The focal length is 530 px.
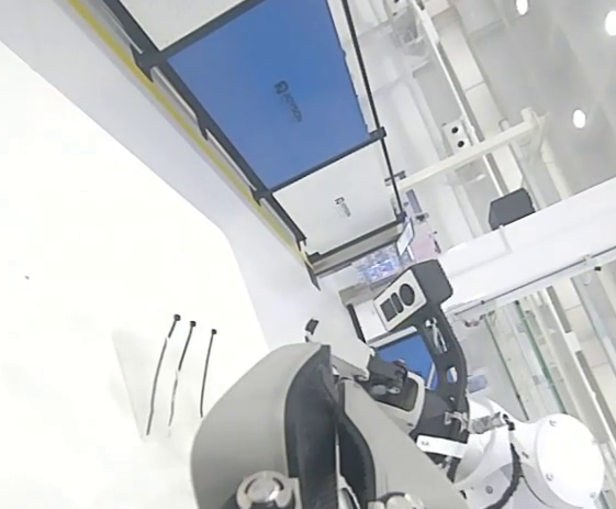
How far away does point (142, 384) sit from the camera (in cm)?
42.8

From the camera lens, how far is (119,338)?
0.424 metres

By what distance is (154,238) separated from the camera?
0.564 m

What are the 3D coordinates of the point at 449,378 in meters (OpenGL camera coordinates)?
(0.114, -0.099, -0.405)

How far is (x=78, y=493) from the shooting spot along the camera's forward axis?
302 mm

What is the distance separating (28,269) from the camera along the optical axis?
35.6 centimetres

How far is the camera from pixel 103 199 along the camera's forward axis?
0.495 metres

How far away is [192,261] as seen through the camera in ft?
2.114

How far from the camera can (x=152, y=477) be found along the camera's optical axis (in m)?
0.382

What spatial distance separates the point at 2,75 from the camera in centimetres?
42.4
